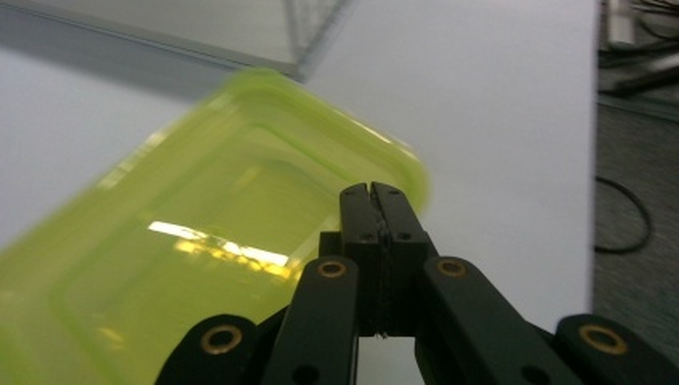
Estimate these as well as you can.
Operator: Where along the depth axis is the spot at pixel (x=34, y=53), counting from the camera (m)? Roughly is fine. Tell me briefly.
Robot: The depth of the spot at pixel (x=34, y=53) is 0.26 m.
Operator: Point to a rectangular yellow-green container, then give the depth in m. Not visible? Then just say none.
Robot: (x=200, y=249), 0.18 m
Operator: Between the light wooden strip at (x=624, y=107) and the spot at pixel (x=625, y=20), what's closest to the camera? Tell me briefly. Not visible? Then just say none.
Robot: none
